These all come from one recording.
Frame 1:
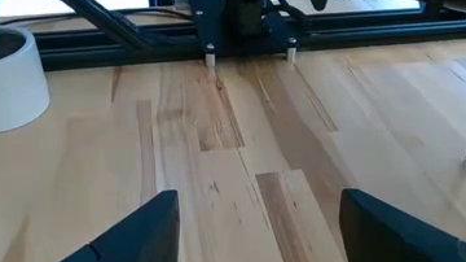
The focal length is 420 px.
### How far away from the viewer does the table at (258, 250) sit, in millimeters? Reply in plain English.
316 millimetres or so.

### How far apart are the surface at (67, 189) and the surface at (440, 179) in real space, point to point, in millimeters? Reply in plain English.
They're about 332 millimetres apart.

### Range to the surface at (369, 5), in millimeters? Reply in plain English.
676 millimetres from the camera.

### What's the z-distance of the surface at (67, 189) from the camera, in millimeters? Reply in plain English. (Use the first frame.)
361 millimetres.

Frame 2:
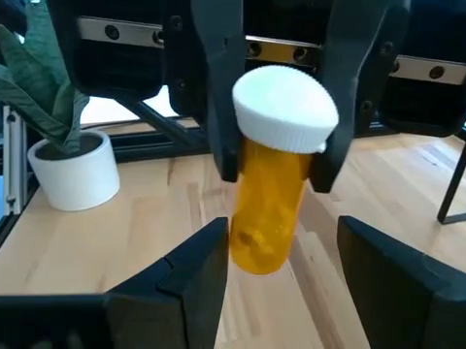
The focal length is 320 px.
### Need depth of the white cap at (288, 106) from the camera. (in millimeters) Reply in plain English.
Its depth is about 83 millimetres.

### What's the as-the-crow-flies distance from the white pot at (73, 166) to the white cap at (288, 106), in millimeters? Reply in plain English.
It's about 383 millimetres.

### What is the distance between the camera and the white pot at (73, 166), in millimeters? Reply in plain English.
The camera is 403 millimetres from the white pot at (73, 166).

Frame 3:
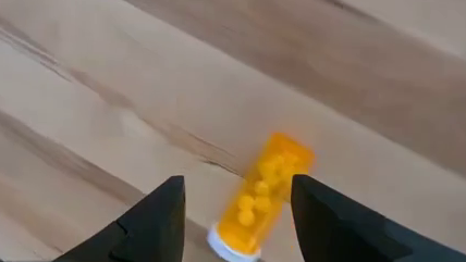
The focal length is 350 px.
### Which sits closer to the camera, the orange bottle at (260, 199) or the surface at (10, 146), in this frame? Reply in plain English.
The orange bottle at (260, 199) is nearer the lens.

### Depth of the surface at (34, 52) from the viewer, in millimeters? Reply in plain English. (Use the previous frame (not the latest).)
About 376 millimetres from the camera.

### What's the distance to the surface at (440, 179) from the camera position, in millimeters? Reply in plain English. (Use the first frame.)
The camera is 381 millimetres from the surface at (440, 179).

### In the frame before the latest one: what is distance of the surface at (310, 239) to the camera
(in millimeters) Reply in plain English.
Around 362 millimetres.

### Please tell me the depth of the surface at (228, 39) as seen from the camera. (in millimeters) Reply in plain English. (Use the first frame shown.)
Maybe 543 millimetres.

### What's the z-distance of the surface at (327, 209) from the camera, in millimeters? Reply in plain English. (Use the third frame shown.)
Its depth is about 83 millimetres.

